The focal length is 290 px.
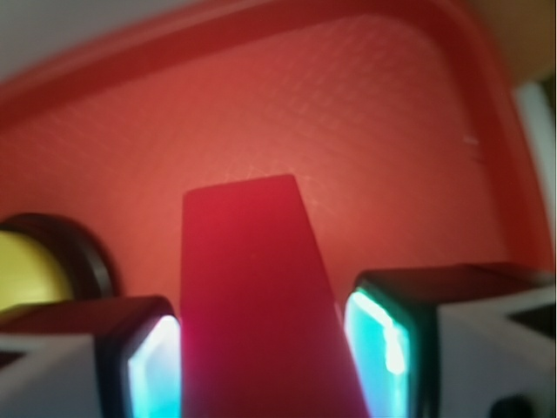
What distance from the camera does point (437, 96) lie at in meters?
0.129

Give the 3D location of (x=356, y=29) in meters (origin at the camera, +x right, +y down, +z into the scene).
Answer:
(0.044, -0.088, 0.132)

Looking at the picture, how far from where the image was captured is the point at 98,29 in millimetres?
131

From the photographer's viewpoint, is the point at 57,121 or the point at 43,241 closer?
the point at 43,241

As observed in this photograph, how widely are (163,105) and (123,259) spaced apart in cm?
7.6

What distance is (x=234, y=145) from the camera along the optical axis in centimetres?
13.4

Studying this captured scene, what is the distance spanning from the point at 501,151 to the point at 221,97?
5.05 inches

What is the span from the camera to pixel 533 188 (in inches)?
4.37

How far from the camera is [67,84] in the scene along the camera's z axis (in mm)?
133

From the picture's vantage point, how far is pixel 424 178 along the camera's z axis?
12.9cm

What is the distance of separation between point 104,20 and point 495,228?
212 mm

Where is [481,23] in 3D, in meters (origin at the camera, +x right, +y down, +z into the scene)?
(0.097, -0.085, 0.115)

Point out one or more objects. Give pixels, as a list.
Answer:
- block (253, 305)

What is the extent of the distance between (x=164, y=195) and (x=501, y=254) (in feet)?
0.528

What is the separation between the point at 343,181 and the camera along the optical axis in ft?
0.430

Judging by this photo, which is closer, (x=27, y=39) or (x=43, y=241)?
(x=43, y=241)

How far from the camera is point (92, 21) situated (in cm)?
13.1
